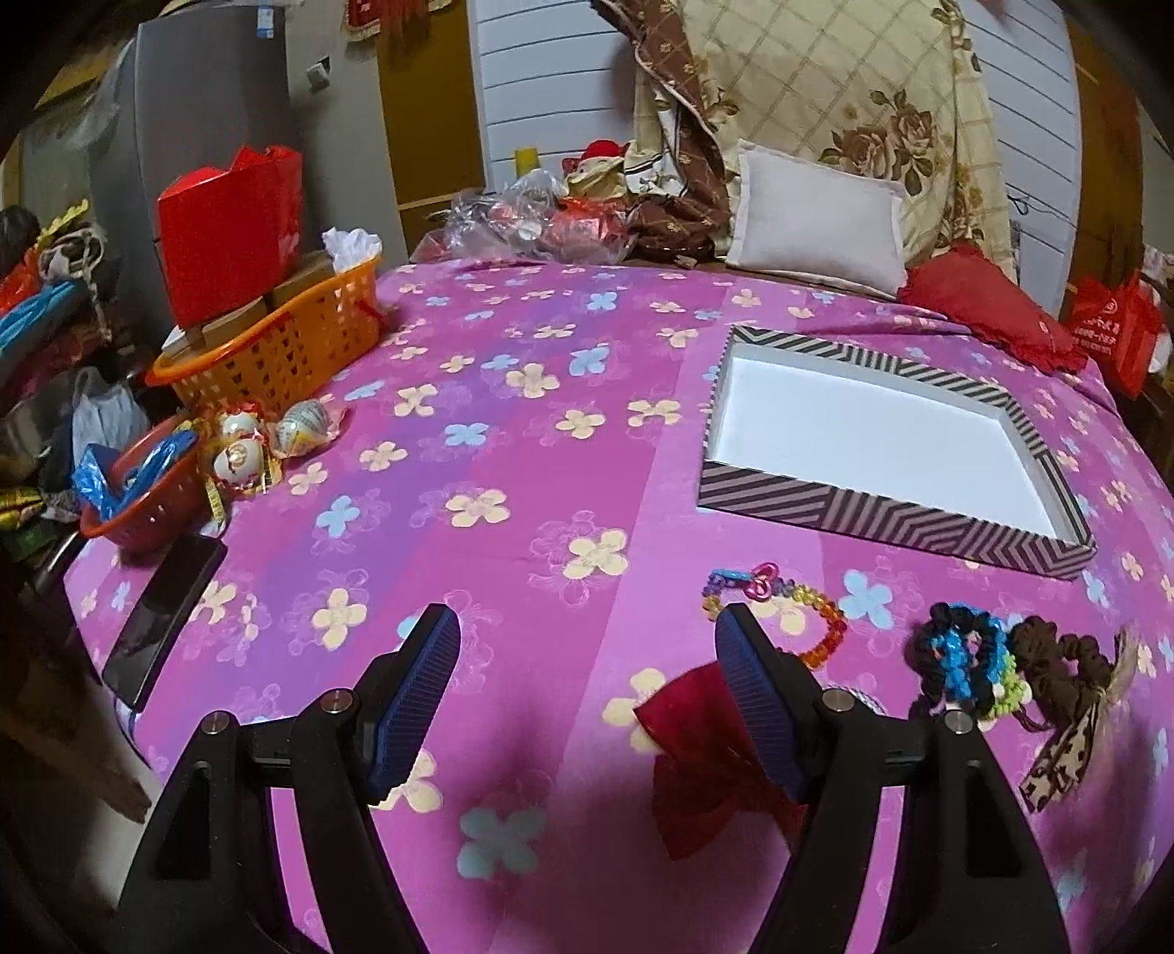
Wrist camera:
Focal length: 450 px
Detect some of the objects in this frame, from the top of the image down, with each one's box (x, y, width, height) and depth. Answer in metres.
- white pillow: [726, 140, 181, 159]; 0.747 m
- orange plastic basket: [146, 259, 234, 156]; 0.385 m
- colorful beaded bracelet: [701, 563, 146, 107]; 0.227 m
- red fabric bow: [635, 663, 168, 197]; 0.146 m

